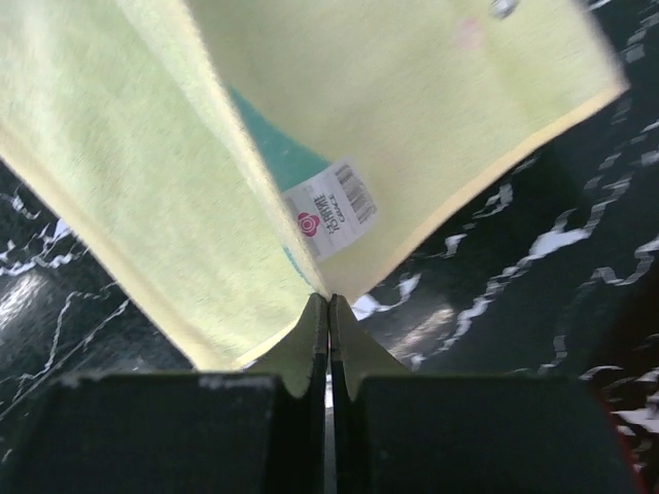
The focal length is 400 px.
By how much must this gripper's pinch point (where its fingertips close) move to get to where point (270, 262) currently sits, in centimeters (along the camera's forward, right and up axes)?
(7.2, -3.3, 1.3)

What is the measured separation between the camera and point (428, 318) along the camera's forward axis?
0.227 metres

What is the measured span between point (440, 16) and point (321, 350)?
168 millimetres

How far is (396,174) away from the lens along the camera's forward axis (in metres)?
0.201

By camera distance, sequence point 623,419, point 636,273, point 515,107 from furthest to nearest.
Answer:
1. point 623,419
2. point 636,273
3. point 515,107

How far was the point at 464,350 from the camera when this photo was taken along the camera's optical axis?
23.0 cm

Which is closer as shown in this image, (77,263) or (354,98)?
(354,98)

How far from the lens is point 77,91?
20.2 cm

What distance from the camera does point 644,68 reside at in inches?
7.53

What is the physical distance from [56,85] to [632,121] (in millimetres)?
290

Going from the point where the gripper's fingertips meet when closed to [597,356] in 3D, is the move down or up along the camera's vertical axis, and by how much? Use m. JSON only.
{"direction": "down", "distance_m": 0.041}

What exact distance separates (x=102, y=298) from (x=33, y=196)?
6.7cm

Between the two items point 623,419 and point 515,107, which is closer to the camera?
point 515,107

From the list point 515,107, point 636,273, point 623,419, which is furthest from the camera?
point 623,419

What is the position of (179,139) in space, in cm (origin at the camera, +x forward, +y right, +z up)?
(20.7, -7.9, 5.8)

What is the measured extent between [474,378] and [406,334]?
7.92 inches

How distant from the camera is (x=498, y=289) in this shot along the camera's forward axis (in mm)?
221

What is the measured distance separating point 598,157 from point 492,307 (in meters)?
0.093

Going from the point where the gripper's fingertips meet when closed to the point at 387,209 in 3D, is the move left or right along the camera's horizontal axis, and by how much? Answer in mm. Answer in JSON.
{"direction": "right", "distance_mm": 29}

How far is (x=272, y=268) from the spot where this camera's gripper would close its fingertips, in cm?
8.0

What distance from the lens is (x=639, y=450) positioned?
240 millimetres

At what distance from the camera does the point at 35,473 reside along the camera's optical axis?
2.9 centimetres

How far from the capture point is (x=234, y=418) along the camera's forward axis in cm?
3.2

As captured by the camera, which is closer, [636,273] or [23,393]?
[636,273]

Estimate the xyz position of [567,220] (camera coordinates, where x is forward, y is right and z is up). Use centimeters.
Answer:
(21.0, 12.3, 1.6)

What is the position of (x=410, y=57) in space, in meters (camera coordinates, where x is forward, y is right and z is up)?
(0.189, 0.036, 0.092)

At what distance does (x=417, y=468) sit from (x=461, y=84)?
19.4 centimetres
